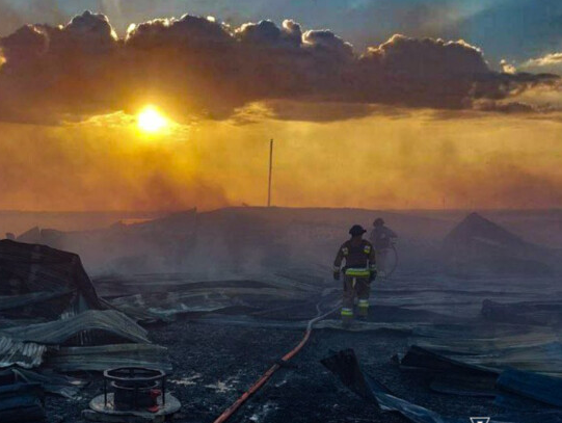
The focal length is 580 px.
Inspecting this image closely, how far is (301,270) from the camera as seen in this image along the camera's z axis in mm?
22228

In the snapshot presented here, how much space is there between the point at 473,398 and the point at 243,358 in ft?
10.7

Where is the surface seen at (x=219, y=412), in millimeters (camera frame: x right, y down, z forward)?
(-604, 1977, 5661)

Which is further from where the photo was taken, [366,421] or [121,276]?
[121,276]

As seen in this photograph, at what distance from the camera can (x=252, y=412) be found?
18.7 feet

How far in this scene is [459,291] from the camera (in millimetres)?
17996

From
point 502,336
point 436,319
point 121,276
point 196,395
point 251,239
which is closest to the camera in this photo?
point 196,395

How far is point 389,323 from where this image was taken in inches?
453

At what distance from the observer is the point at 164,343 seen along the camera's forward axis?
30.7 feet

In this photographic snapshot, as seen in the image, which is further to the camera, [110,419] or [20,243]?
[20,243]

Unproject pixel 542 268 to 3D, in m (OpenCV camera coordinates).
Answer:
(11.79, 2.58, 25.78)

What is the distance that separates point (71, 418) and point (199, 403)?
126cm

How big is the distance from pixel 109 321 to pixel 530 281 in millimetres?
18878

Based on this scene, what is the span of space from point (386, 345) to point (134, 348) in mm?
4291

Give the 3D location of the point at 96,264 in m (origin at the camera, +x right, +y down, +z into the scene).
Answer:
(-8.79, 2.53, 27.48)

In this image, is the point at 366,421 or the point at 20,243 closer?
the point at 366,421

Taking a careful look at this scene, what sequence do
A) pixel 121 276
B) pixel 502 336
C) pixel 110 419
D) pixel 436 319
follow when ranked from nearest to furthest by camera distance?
pixel 110 419 → pixel 502 336 → pixel 436 319 → pixel 121 276

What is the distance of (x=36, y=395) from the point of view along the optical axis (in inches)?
228

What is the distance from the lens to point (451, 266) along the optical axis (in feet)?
93.0

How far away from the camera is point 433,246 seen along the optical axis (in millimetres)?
33809

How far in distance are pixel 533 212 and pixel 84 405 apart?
223 ft

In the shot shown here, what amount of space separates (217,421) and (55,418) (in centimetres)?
156

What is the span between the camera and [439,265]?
29.1 meters
